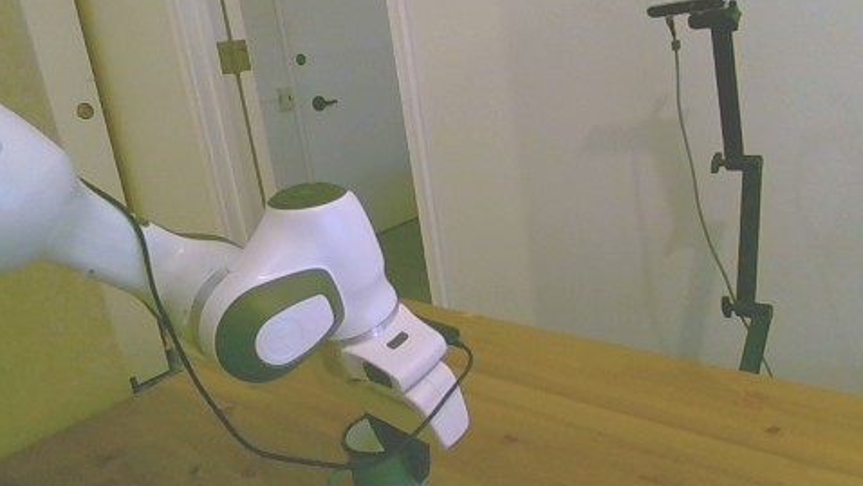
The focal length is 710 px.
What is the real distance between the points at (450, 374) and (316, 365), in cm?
18.0
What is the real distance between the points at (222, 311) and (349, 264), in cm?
11.1
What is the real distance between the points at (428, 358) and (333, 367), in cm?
9.6
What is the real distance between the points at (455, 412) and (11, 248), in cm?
37.6
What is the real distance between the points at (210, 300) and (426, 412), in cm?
20.9
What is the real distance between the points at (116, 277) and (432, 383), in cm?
28.2
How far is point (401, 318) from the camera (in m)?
0.658
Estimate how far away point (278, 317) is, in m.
0.556
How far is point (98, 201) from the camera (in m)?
0.563
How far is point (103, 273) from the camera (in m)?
0.582
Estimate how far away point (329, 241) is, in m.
0.592
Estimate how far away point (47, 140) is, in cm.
45.7
